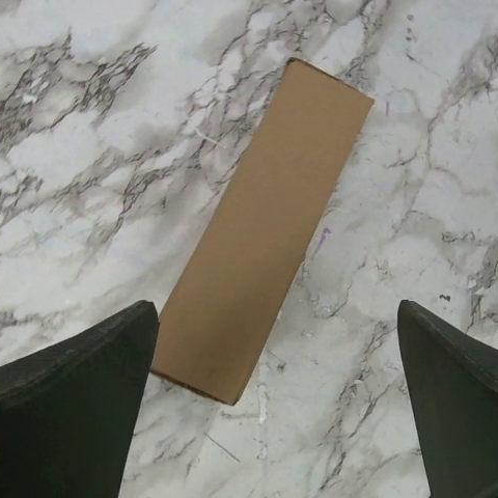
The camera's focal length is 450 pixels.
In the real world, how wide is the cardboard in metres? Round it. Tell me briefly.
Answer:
The breadth of the cardboard is about 0.05 metres.
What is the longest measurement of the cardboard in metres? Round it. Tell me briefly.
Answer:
The longest visible dimension of the cardboard is 0.18 metres.
